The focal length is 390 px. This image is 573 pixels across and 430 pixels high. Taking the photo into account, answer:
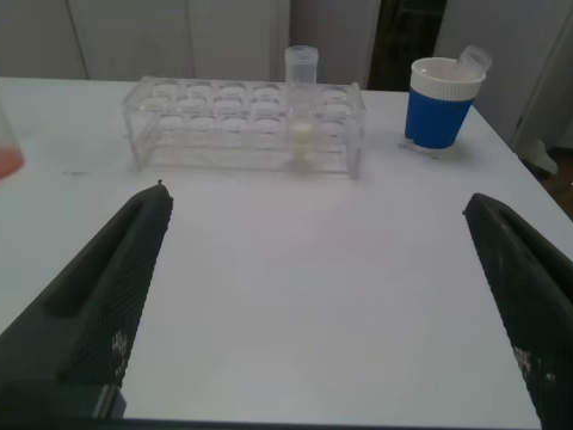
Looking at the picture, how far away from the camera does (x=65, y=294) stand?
3.22 inches

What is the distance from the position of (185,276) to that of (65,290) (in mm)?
225

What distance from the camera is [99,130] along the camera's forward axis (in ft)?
1.576

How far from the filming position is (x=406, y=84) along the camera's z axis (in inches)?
94.16

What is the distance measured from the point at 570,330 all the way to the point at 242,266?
25.4 cm

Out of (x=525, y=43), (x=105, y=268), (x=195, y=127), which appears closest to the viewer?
(x=105, y=268)

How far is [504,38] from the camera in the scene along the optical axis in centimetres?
136.7

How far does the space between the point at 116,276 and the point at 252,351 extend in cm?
18.5

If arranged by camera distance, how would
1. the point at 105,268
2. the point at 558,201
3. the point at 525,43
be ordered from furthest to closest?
the point at 558,201
the point at 525,43
the point at 105,268

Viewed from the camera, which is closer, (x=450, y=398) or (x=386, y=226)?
(x=450, y=398)

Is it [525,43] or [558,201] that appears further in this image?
[558,201]

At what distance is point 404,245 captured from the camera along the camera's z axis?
0.338m

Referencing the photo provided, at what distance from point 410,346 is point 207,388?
136 millimetres

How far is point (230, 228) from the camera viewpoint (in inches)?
13.69

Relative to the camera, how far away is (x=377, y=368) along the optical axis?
24.8cm

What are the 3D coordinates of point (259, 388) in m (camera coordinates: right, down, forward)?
(-0.017, 0.107, 0.236)

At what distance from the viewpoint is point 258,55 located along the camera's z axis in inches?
43.03

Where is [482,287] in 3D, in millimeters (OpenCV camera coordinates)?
(154, 57, 303)

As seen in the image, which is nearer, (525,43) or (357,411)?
(357,411)

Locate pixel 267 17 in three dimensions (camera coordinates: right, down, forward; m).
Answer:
(-0.048, -0.513, 1.008)

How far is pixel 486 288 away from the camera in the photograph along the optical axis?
30.2 centimetres

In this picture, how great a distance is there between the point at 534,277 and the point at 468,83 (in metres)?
0.364

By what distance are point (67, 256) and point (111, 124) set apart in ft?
0.770
